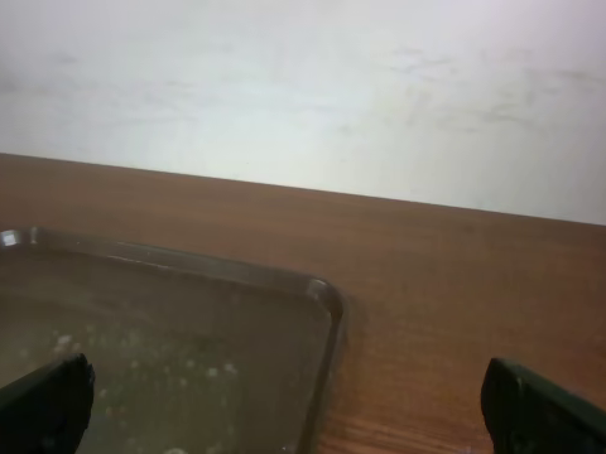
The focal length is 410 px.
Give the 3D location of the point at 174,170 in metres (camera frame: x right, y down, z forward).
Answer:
(-0.217, -0.095, 0.684)

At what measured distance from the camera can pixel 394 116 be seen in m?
0.573

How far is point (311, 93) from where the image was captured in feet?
1.910

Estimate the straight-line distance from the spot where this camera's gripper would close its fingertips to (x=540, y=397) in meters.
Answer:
0.051

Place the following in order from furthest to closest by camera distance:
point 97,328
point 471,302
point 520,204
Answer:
point 520,204
point 471,302
point 97,328

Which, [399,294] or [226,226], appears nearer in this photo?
[399,294]

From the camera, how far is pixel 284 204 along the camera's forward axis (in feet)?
1.930

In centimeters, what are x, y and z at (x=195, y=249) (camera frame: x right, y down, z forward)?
(-12.6, 2.6, 47.2)

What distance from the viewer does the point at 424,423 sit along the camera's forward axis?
0.286 meters

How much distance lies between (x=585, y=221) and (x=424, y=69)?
0.309m

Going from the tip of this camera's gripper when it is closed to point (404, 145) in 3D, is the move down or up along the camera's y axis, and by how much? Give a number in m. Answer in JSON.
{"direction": "up", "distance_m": 0.150}

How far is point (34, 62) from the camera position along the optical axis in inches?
25.43

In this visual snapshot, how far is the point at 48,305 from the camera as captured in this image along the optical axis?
1.210ft

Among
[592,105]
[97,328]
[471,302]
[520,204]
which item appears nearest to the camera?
[97,328]

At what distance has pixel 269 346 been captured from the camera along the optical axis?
1.116 ft

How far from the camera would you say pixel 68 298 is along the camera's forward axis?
0.380m

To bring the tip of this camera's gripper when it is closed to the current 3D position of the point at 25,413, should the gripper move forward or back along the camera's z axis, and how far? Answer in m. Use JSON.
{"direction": "back", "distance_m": 0.024}

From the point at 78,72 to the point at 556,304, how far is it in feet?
2.385

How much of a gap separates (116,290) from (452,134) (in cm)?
46.5

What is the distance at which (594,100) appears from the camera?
515 millimetres

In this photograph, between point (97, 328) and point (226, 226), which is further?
point (226, 226)

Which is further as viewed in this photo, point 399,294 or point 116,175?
point 116,175

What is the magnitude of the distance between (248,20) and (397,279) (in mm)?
398

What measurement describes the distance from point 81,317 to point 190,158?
367 millimetres

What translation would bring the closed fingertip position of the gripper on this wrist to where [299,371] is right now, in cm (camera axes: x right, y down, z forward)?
(0.2, 7.8, 22.4)

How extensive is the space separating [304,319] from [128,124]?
483 mm

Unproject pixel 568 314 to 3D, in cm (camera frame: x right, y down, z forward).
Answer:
(25.3, 8.4, 40.0)
